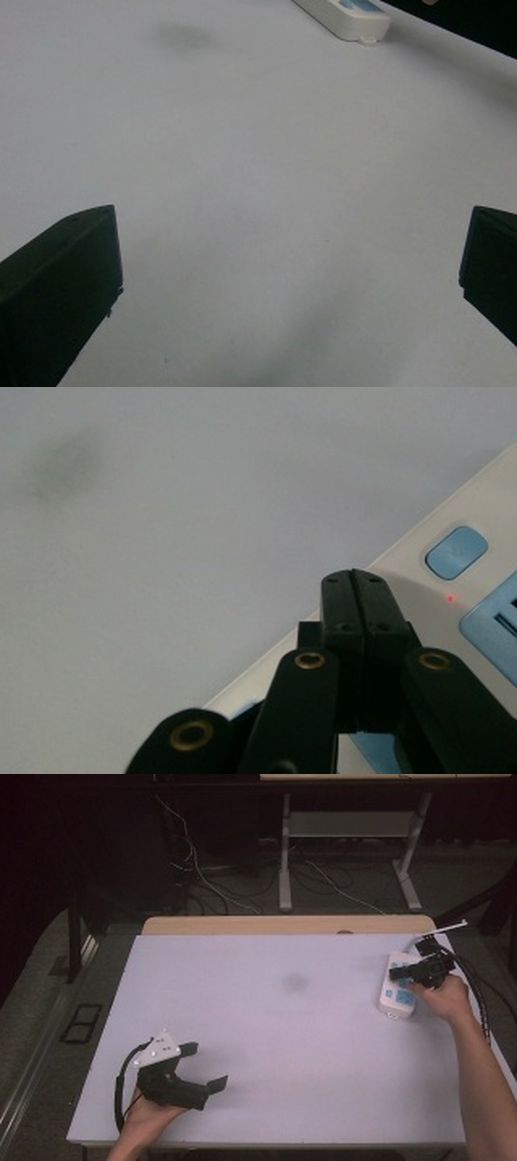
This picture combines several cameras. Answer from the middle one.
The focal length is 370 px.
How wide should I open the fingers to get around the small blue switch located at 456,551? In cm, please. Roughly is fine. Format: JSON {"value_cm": 1}
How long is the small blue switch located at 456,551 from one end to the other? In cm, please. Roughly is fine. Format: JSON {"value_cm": 2}
